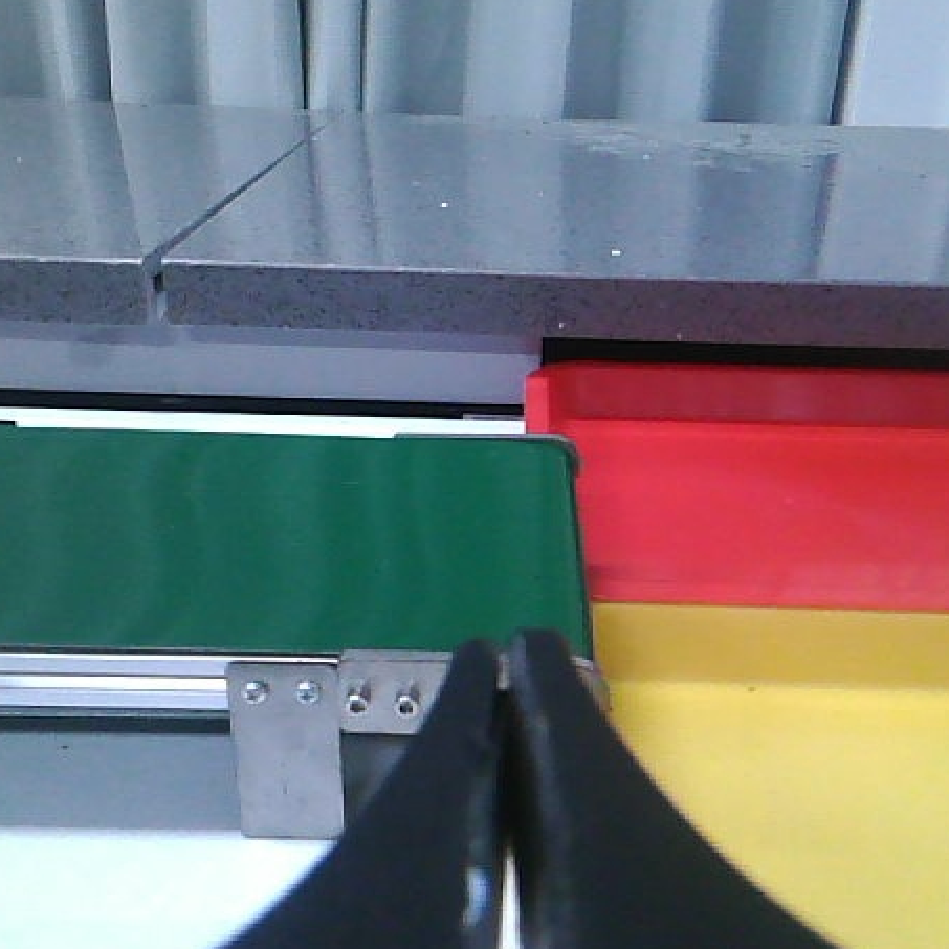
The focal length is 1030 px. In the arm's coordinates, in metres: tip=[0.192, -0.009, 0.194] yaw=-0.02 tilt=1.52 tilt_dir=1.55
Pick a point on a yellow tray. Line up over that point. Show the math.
Yellow tray: at (887, 776)
Where the gripper would land: below the picture
Offset right in the picture ≈ 0.127 m
Offset up in the picture ≈ 0.190 m
Picture right, in the arm's axes = (cos(yaw), sin(yaw)) = (cos(-0.02), sin(-0.02)) = (1.000, -0.020)
Picture up, in the arm's axes = (-sin(yaw), cos(yaw)) = (0.020, 1.000)
Move = offset right · picture right + offset up · picture up = 0.127 · (1.000, -0.020) + 0.190 · (0.020, 1.000) = (0.131, 0.187) m
New position = tip + move = (0.192, -0.009) + (0.131, 0.187) = (0.323, 0.178) m
Length of the move = √(0.131² + 0.187²) = 0.228 m
Lined up to begin with (within 0.02 m)? 0.228 ≥ 0.02, so no
